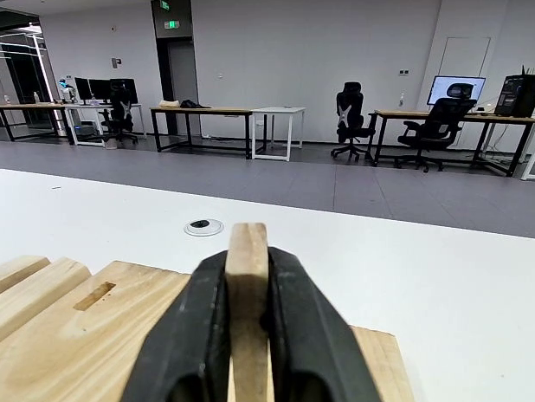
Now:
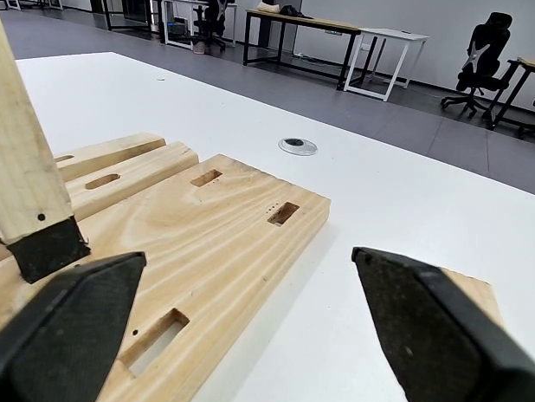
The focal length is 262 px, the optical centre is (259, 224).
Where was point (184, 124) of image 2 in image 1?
[81, 231]
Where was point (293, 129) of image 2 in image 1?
[197, 211]
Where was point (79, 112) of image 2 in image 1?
out of view
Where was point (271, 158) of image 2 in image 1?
[178, 246]
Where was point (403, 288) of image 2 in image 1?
on the gripper
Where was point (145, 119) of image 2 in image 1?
[34, 236]
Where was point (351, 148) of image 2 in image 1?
[254, 217]
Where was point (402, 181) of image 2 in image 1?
[303, 237]
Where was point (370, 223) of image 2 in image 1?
hidden
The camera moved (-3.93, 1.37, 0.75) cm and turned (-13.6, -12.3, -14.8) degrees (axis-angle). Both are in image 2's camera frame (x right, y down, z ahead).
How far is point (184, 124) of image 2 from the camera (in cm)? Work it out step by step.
Same point in image 1: (81, 231)
Lens distortion: small
Corrected for the turn = (81, 231) rotated by (13.6, 12.3, 14.8) degrees = (160, 135)
Parallax in x = 160 − 184 = -24 px
Pixels from centre = 160 − 259 = -99 px
Depth = (focal length × move right − pixels from centre × move ahead) ÷ parallax = (262 × (-3.93) − (-99) × 0.75) ÷ (-24) = (-1029.66 − (-74.25)) ÷ (-24) = -955.41 ÷ (-24) = 39.8 cm
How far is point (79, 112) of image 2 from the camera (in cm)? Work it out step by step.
Same point in image 1: out of view, so can't triangulate
Depth ≈ 39.6 cm
